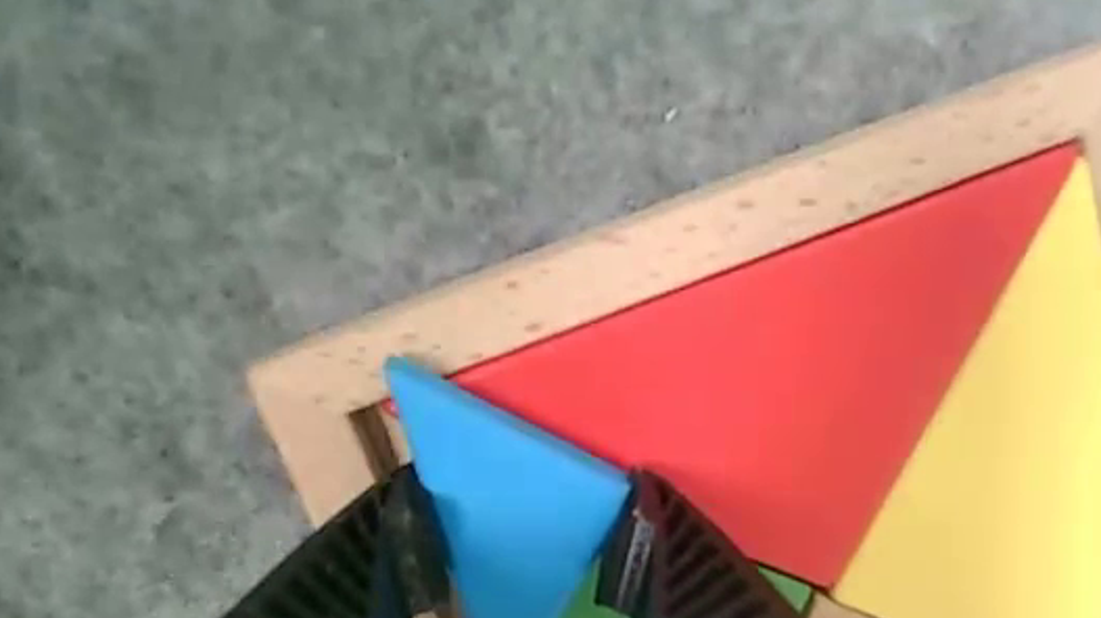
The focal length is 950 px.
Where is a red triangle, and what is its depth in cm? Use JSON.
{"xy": [778, 387], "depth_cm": 13.5}
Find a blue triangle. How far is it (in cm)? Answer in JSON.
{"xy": [527, 504], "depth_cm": 12.5}
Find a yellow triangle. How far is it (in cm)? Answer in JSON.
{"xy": [1010, 545], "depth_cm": 14.6}
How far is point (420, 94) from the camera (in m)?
0.14
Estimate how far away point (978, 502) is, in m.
0.14
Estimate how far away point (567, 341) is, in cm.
13.0
